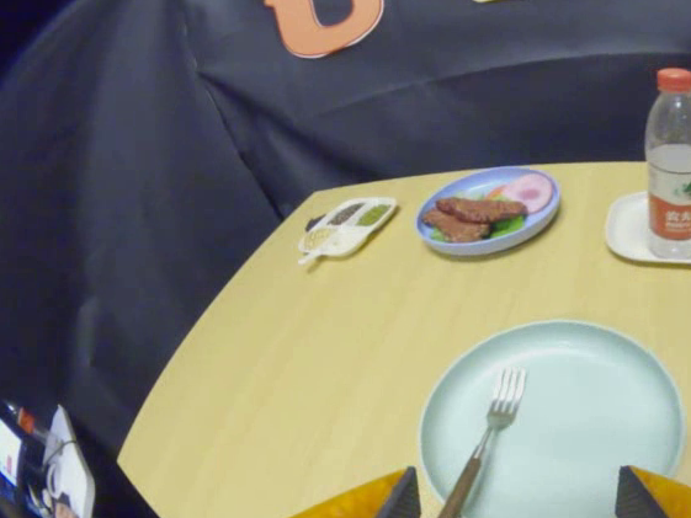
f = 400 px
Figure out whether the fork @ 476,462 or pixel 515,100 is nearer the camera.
The fork @ 476,462, it seems.

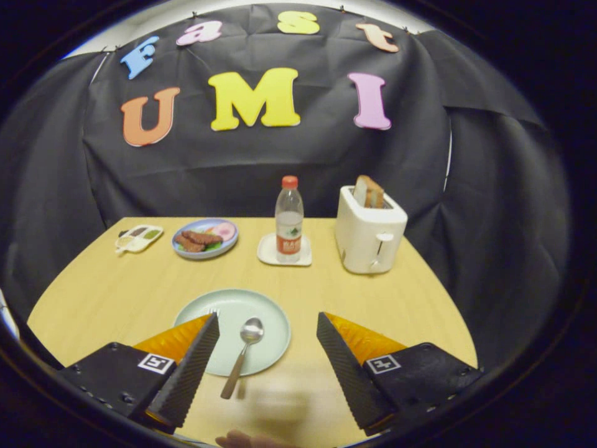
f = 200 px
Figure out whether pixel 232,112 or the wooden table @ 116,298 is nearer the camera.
The wooden table @ 116,298, it seems.

